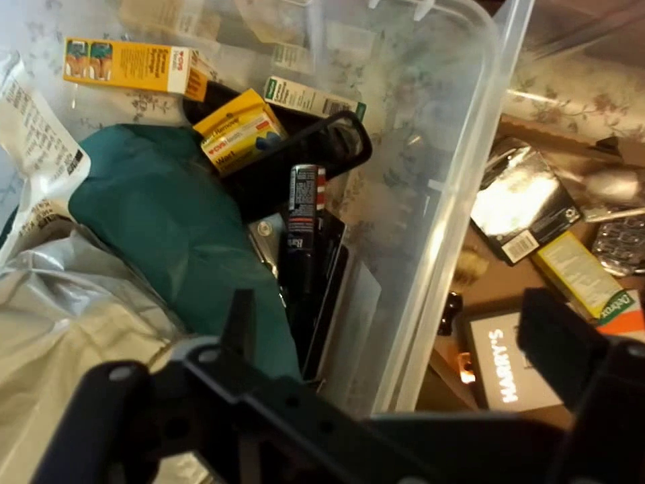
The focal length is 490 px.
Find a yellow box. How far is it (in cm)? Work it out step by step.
Location: (238, 130)
Endpoints: (204, 152), (271, 110)
Size in pixels = sqrt((271 - 204)^2 + (152 - 110)^2) = 79 px
Actual size ≈ 8.5 cm
Distance = focal length * actual size / size in pixels = 490 * 8.5 / 79 = 52.7 cm
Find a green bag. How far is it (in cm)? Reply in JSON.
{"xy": [161, 221], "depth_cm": 31.0}
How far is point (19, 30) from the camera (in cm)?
51.7
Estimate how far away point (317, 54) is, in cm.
50.6
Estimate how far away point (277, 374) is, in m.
0.331
